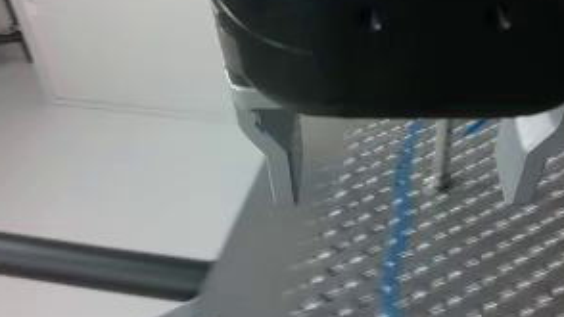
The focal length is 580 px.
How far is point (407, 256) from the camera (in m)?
0.36
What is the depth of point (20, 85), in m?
1.90
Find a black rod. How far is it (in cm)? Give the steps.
Pixel: (148, 275)
Edges: (71, 286), (77, 244)
Apparent size = √((77 − 71)² + (286 − 244)²) = 42 px
Actual size ≈ 2.8 cm
Depth = focal length × actual size ÷ apparent size = 580 × 2.8 ÷ 42 = 38.7 cm
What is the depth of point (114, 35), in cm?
159.9
